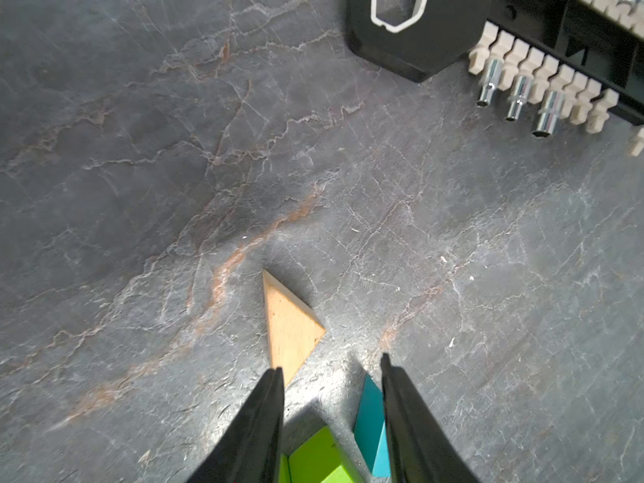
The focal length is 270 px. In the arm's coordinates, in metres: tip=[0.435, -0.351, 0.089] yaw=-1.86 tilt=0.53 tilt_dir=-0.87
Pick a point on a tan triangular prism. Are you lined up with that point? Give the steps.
Tan triangular prism: pixel (295, 329)
Where the gripper would land: (302, 336)
Error right in the picture ≈ -0.003 m
Error up in the picture ≈ 0.004 m
Picture right, in the arm's axes = (cos(yaw), sin(yaw)) = (cos(-1.86), sin(-1.86)) = (-0.285, -0.958)
Picture up, in the arm's axes = (-sin(yaw), cos(yaw)) = (0.958, -0.285)
Move = error right × picture right + error up × picture up = -0.003 × (-0.285, -0.958) + 0.004 × (0.958, -0.285) = (0.005, 0.002) m
New position = tip + move = (0.435, -0.351) + (0.005, 0.002) = (0.440, -0.349) m
Distance to move = √(0.005² + 0.002²) = 0.005 m
Lined up (within 0.02 m)? 0.005 < 0.02, so yes
